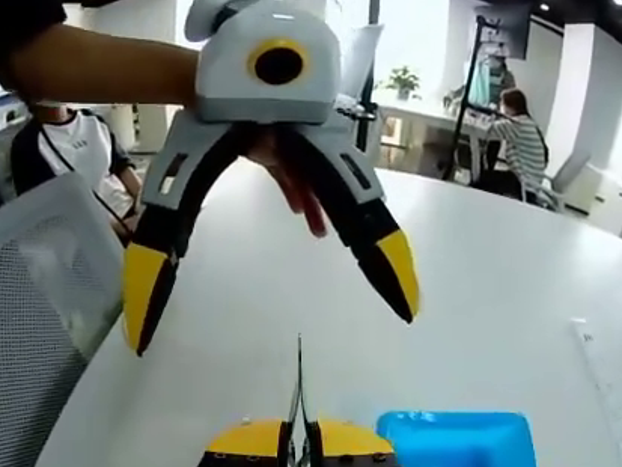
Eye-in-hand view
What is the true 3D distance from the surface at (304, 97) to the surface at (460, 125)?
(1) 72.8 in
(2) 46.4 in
(1)
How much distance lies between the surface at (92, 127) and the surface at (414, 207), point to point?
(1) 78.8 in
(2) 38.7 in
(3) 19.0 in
(2)
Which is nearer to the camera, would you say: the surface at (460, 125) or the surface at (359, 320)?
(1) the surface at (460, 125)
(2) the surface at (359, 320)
(2)
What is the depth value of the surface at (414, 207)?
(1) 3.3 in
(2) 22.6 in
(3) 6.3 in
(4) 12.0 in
(2)
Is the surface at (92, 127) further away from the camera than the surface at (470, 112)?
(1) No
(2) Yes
(1)
